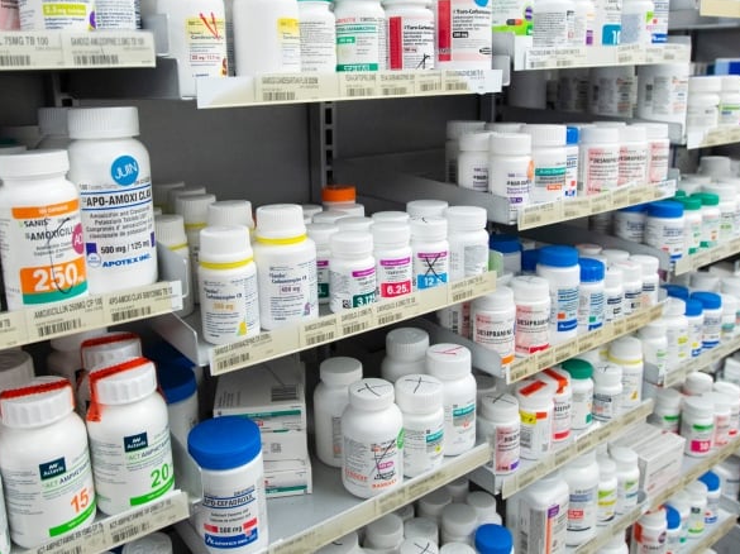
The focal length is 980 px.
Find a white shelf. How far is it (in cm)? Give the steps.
Pixel: (314, 328)
Endpoints: (180, 350), (496, 285)
Apparent size = √((496 − 180)² + (350 − 285)²) = 323 px
Physical size ≈ 26.3 cm
Depth = focal length × physical size / apparent size = 980 × 26.3 / 323 = 79.8 cm
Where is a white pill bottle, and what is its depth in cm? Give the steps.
Pixel: (113, 197)
Endpoints: (101, 109), (125, 287)
Apparent size = √((125 − 101)² + (287 − 109)²) = 180 px
Physical size ≈ 12.7 cm
Depth = focal length × physical size / apparent size = 980 × 12.7 / 180 = 69.1 cm
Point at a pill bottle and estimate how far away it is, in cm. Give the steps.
Pixel: (41, 455)
Endpoints: (37, 378), (47, 540)
Apparent size = √((47 − 37)² + (540 − 378)²) = 162 px
Physical size ≈ 11.4 cm
Depth = focal length × physical size / apparent size = 980 × 11.4 / 162 = 69.0 cm
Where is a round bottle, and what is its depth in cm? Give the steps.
Pixel: (371, 439)
Endpoints: (370, 497), (373, 378)
Apparent size = √((373 − 370)² + (497 − 378)²) = 119 px
Physical size ≈ 10.4 cm
Depth = focal length × physical size / apparent size = 980 × 10.4 / 119 = 85.6 cm
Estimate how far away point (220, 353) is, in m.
0.749
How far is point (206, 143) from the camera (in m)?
0.993
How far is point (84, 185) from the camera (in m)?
0.681
